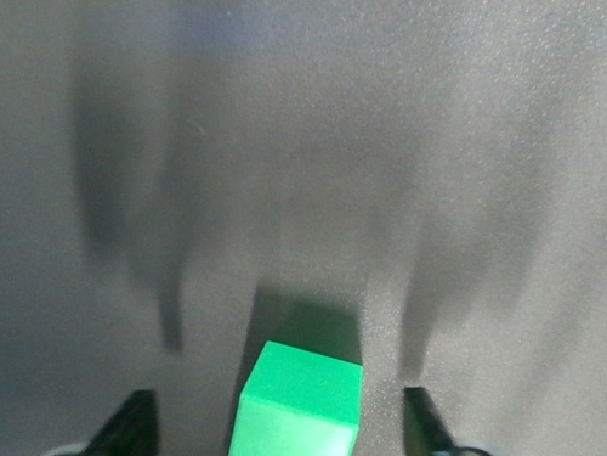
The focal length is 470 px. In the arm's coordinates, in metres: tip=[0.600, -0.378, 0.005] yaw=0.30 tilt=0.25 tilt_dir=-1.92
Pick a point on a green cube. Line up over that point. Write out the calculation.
Green cube: pixel (293, 427)
Spot straight below the gripper: (281, 424)
Gap right in the image ≈ 0.011 m
Gap up in the image ≈ 0.023 m
Image right, in the arm's axes = (cos(yaw), sin(yaw)) = (cos(0.30), sin(0.30)) = (0.955, 0.296)
Image up, in the arm's axes = (-sin(yaw), cos(yaw)) = (-0.296, 0.955)
Move = gap right × image right + gap up × image up = 0.011 × (0.955, 0.296) + 0.023 × (-0.296, 0.955) = (0.004, 0.025) m
New position = tip + move = (0.600, -0.378) + (0.004, 0.025) = (0.604, -0.353) m
Length of the move = √(0.004² + 0.025²) = 0.025 m
Lined up before moving (within 0.02 m)? 0.025 ≥ 0.02, so no
